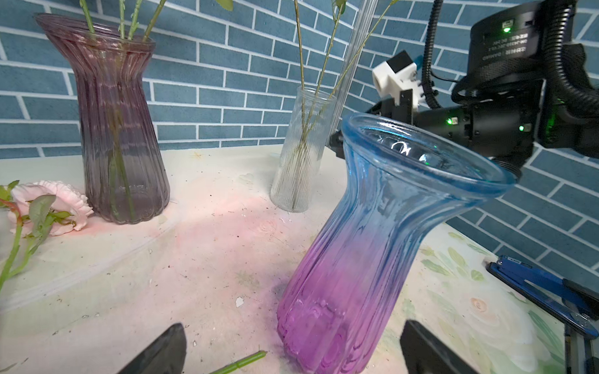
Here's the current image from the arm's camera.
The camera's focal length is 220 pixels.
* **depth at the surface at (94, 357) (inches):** 7.3
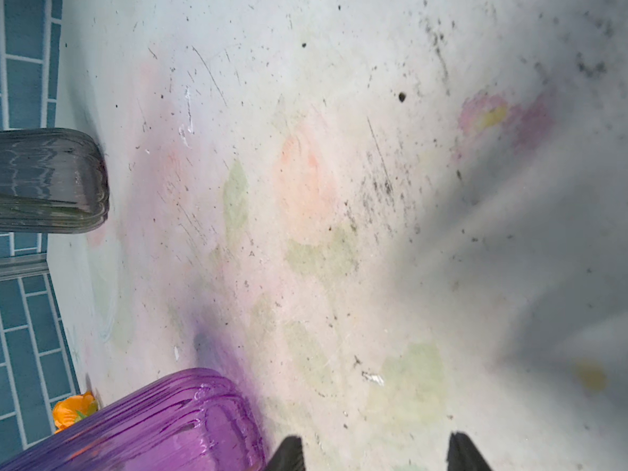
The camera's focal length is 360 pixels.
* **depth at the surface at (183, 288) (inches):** 11.6
